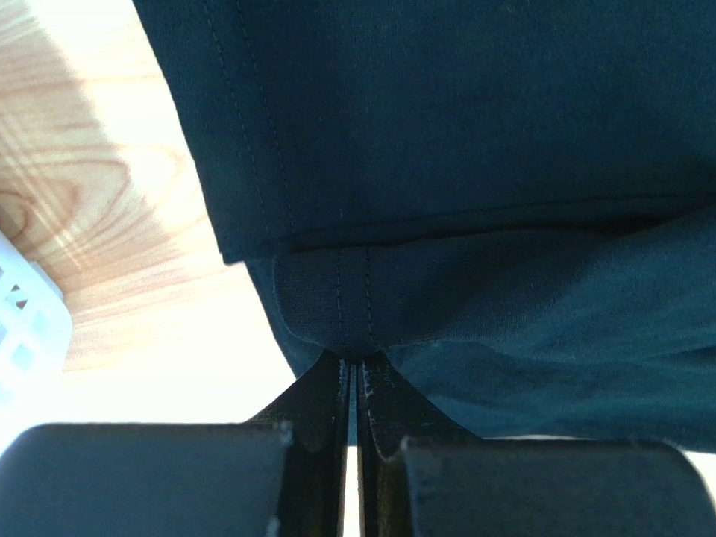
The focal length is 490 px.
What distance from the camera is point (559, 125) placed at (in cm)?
11.6

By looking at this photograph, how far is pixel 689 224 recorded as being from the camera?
11.2 centimetres

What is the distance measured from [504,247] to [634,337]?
43mm

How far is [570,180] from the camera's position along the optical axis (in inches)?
4.86

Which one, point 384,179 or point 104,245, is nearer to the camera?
point 384,179

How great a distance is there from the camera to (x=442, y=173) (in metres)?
0.124

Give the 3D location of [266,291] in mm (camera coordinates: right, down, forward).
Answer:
(-30, 7, 157)

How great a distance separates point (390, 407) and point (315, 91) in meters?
0.074

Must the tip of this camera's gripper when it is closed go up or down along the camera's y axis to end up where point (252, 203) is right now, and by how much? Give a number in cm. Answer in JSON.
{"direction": "up", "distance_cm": 3.7}

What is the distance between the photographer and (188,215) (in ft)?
0.472

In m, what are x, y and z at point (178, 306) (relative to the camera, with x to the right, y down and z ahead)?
(-0.062, 0.013, 0.168)

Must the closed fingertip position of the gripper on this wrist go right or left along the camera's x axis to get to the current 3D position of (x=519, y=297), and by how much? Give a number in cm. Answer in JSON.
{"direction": "right", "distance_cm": 4.0}

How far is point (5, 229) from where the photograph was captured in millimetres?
152

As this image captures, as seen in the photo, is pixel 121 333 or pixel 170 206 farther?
pixel 121 333

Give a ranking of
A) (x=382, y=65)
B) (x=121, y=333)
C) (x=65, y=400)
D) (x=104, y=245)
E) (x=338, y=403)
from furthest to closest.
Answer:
(x=65, y=400)
(x=121, y=333)
(x=104, y=245)
(x=382, y=65)
(x=338, y=403)

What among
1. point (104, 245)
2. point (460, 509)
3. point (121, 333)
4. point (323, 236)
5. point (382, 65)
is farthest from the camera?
point (121, 333)

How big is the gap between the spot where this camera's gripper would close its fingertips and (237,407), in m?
0.084

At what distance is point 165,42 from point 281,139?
33mm

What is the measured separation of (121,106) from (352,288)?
76mm

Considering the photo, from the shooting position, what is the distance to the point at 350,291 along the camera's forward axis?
120 mm

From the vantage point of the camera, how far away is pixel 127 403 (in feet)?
0.681

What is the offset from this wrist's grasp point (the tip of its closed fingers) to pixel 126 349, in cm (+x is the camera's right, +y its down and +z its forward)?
(-8.8, 1.1, 3.6)

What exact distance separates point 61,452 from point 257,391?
16.9cm

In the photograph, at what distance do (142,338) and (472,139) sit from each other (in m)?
0.138

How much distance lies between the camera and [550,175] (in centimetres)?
12.3

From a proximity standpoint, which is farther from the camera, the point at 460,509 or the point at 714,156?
the point at 714,156

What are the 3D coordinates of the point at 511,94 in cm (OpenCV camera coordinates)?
(3.6, -4.0, 11.2)
